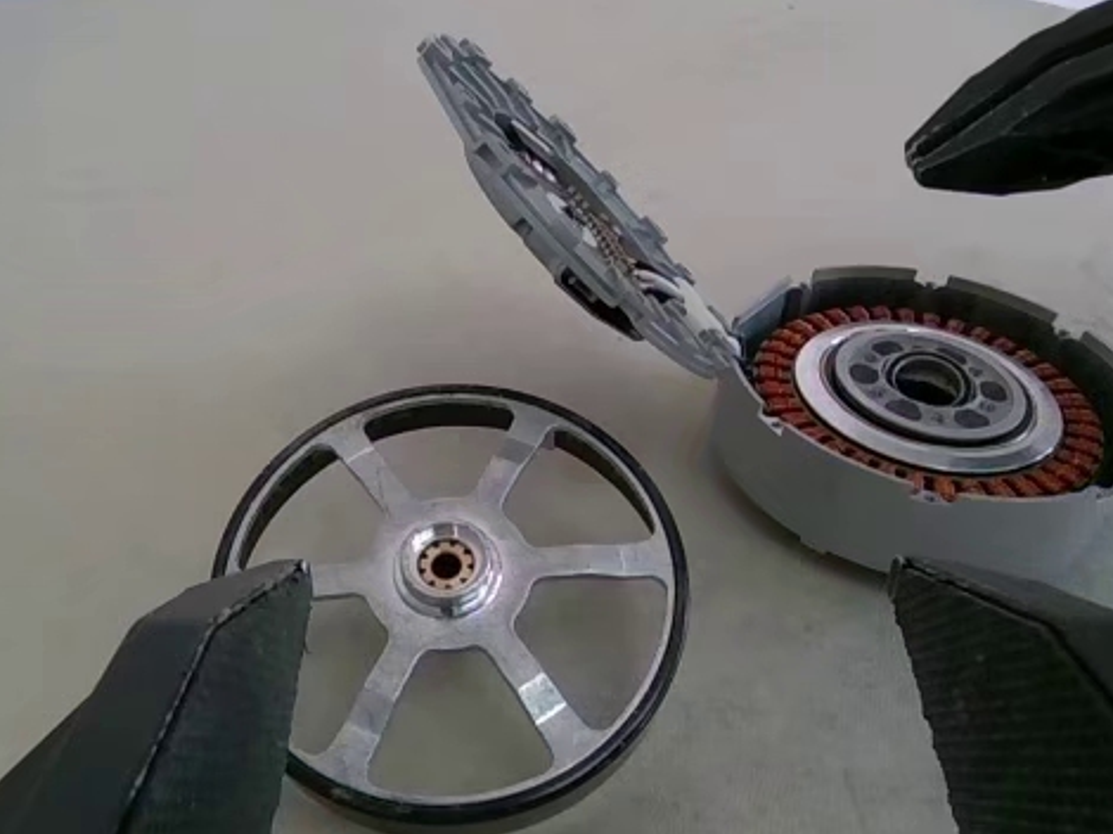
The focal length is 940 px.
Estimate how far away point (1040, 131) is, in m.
0.188
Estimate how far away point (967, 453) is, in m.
0.191
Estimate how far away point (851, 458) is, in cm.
19.3
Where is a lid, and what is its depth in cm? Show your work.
Position in the image: (505, 157)
Edges: (421, 47), (714, 373)
Apparent span = √((714 - 421)² + (373 - 47)²) = 438 px
Real span ≈ 8.6 cm
Depth = focal length · real span / apparent span = 940 · 8.6 / 438 = 18.5 cm
